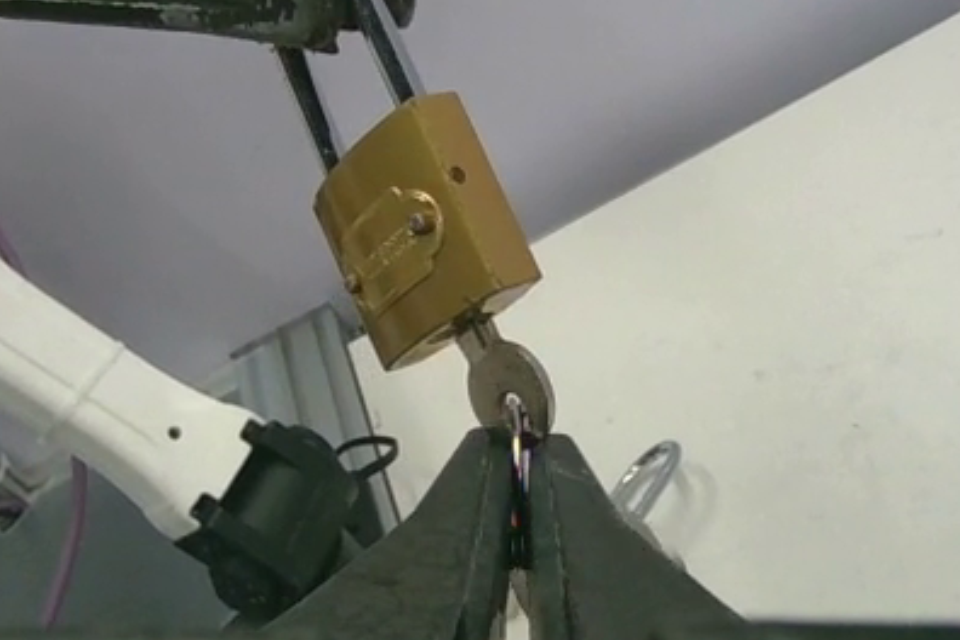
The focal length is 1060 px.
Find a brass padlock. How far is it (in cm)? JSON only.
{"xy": [427, 241], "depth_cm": 12.7}
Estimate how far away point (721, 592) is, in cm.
56.3
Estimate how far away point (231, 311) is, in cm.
82.6
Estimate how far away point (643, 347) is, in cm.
70.4
